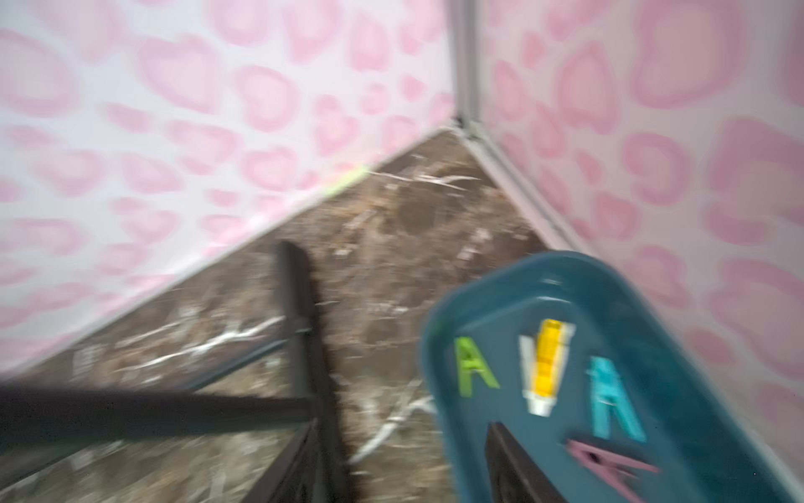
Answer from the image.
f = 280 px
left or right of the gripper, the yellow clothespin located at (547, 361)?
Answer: Right
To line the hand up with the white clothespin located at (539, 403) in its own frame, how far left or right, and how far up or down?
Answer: Right: 11.4 centimeters; down: 11.7 centimeters
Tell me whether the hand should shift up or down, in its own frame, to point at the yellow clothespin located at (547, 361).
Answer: Down
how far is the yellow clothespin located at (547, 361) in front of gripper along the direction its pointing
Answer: About 10.6 centimeters
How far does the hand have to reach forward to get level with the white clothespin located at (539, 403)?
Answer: About 9.3 centimeters
